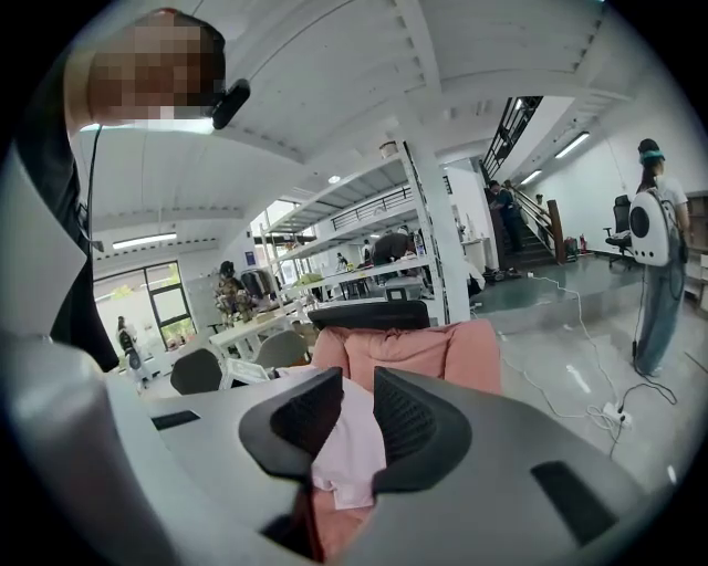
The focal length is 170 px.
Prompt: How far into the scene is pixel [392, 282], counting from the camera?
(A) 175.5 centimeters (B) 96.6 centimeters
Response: A

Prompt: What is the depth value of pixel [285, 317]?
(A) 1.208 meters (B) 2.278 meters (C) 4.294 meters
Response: B

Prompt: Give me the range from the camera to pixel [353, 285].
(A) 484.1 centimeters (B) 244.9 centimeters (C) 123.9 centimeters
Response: A

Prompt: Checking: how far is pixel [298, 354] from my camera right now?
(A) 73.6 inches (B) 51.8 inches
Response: B

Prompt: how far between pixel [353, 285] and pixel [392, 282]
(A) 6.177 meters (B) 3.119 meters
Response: B

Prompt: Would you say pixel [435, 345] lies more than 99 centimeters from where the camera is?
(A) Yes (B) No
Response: B

